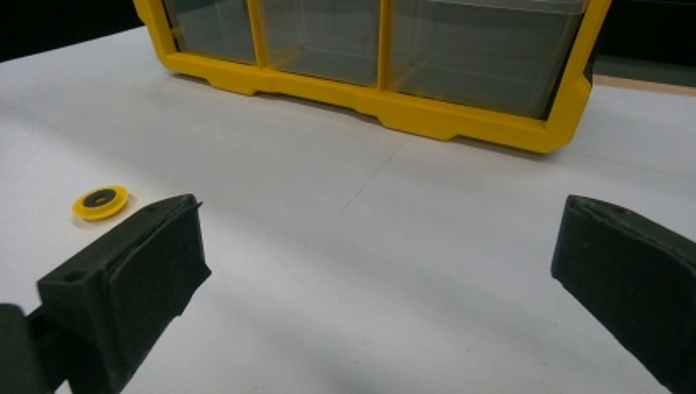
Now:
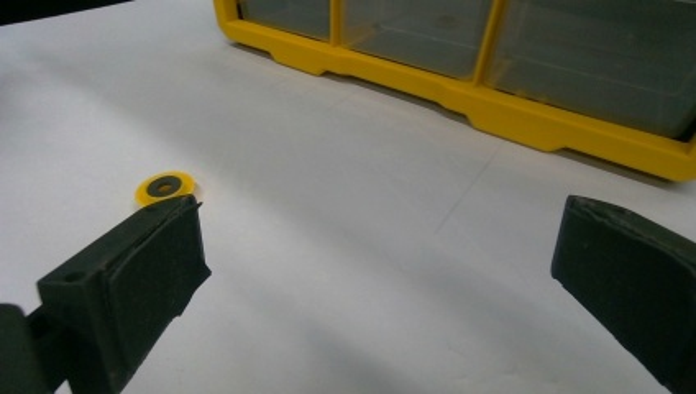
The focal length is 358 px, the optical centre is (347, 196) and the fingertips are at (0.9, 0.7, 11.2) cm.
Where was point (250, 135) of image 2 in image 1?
[184, 151]
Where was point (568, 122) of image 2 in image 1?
[457, 113]
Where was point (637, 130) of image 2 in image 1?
[511, 114]
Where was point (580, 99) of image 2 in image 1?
[465, 93]
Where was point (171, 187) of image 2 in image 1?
[106, 198]
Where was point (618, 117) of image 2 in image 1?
[495, 105]
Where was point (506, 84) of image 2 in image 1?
[409, 87]
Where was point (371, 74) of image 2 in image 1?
[295, 90]
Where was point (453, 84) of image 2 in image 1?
[362, 91]
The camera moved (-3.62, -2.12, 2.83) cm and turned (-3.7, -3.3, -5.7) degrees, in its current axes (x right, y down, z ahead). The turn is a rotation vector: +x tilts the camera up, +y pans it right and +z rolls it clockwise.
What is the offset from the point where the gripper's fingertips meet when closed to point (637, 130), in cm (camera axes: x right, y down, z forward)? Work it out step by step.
Same point in image 1: (511, 114)
Lens distortion: small
Without the rotation = (511, 114) rotated by (3.7, 3.3, 5.7) degrees = (548, 105)
Disparity in x = 548 - 637 = -89 px
Pixels from centre = 548 - 347 = 201 px
Depth = (focal length × move right - pixels from centre × move ahead) / disparity = (358 × (-3.62) - 201 × 2.83) / (-89) = (-1295.96 - 568.83) / (-89) = -1864.79 / (-89) = 21.0 cm
Right of the camera ≈ 17.2 cm
Down from the camera ≈ -3.9 cm
Offset = (right, down, depth) - fingertips = (17.2, -3.9, 21.0) - (0.9, 0.7, 11.2) = (16.3, -4.6, 9.8) cm
If I closed now, would that point be between the fingertips? no
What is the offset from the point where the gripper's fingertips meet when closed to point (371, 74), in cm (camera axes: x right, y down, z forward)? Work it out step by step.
Same point in image 1: (295, 90)
Lens distortion: small
Without the rotation = (295, 90) rotated by (3.7, 3.3, 5.7) degrees = (327, 61)
Disparity in x = 327 - 371 = -44 px
Pixels from centre = 327 - 347 = -20 px
Depth = (focal length × move right - pixels from centre × move ahead) / disparity = (358 × (-3.62) - (-20) × 2.83) / (-44) = (-1295.96 - (-56.6)) / (-44) = -1239.36 / (-44) = 28.2 cm
Right of the camera = (x - centre x) × depth / focal length = (371 - 347) × 28.2 / 358 = 1.9 cm
Down from the camera = (y - centre y) × depth / focal length = (74 - 196) × 28.2 / 358 = -9.6 cm
Offset = (right, down, depth) - fingertips = (1.9, -9.6, 28.2) - (0.9, 0.7, 11.2) = (1.0, -10.3, 17.0) cm
If I closed now, would that point be between the fingertips? no
